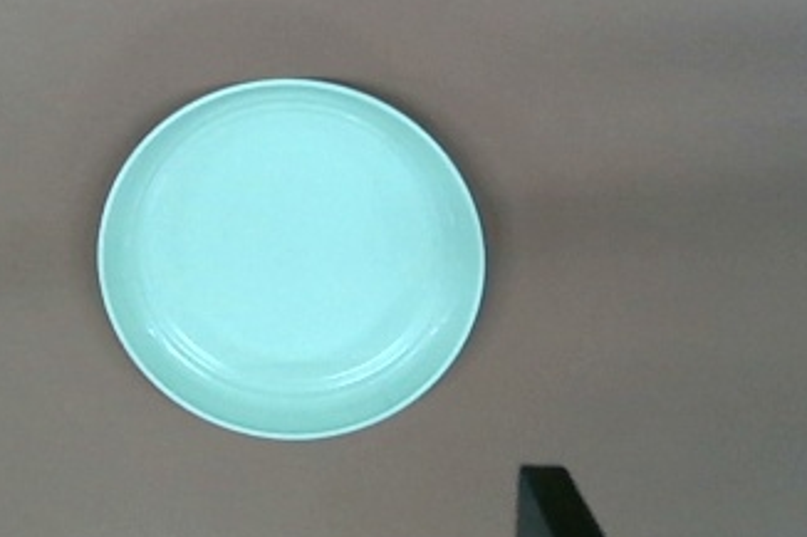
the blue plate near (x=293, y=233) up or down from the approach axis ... down
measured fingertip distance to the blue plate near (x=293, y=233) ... 349 millimeters
